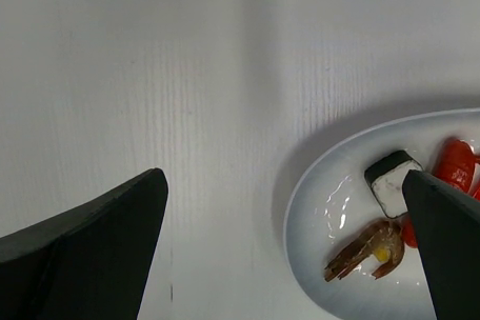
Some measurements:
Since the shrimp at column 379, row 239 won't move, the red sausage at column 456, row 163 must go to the left in the image to meet it.
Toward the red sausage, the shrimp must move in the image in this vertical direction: up.
